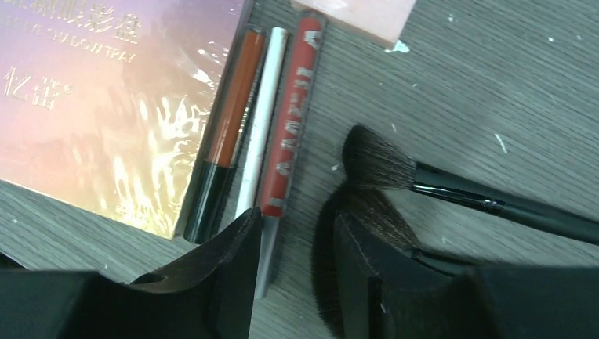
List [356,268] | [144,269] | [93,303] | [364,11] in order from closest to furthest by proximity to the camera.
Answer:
[93,303]
[356,268]
[364,11]
[144,269]

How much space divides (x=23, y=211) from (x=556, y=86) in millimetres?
270

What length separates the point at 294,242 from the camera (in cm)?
16.4

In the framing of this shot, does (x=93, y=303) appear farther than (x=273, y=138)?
No

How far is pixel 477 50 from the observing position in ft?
0.507

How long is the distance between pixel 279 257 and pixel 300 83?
0.273 feet

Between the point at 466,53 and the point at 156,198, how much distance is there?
0.520ft

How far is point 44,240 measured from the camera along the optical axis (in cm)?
17.7

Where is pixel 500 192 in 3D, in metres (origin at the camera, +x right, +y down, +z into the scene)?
(0.089, 0.011, 0.149)

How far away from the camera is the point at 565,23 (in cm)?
15.0

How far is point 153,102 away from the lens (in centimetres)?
15.8

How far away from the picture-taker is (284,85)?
0.161 metres

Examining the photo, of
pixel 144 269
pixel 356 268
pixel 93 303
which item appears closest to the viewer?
pixel 93 303

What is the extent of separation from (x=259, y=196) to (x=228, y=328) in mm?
85

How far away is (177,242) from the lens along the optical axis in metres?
0.170

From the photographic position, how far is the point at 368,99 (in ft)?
0.524

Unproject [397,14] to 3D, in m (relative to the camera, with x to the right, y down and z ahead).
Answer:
(0.043, -0.067, 0.148)

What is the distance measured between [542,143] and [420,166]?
57mm

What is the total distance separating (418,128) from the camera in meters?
0.157

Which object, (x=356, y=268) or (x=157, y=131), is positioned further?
(x=157, y=131)

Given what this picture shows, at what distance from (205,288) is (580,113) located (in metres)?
0.174

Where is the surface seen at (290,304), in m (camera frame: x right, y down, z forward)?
(-0.004, 0.066, 0.164)

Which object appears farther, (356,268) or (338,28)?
(338,28)
